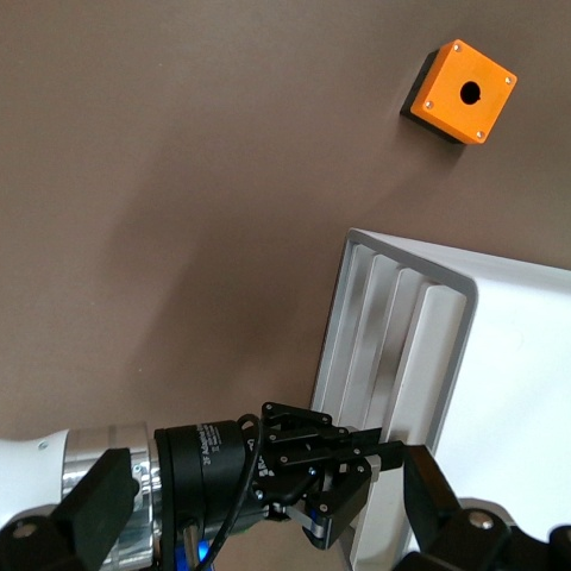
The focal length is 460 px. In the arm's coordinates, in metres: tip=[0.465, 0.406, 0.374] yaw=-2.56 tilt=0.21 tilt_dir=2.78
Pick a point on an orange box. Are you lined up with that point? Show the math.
Orange box: pixel (460, 89)
Where the gripper would land: (244, 247)
Gap right in the picture ≈ 0.216 m
Gap up in the picture ≈ 0.162 m
Picture right, in the arm's axes = (cos(yaw), sin(yaw)) = (cos(-2.56), sin(-2.56)) = (-0.836, -0.549)
Picture up, in the arm's axes = (-sin(yaw), cos(yaw)) = (0.549, -0.836)
Move = gap right × picture right + gap up × picture up = 0.216 × (-0.836, -0.549) + 0.162 × (0.549, -0.836) = (-0.092, -0.254) m
Goal = tip + move = (0.465, 0.406) + (-0.092, -0.254) = (0.373, 0.152) m
Length of the move = √((-0.092)² + (-0.254)²) = 0.270 m
Lined up (within 0.02 m)? 0.270 ≥ 0.02, so no
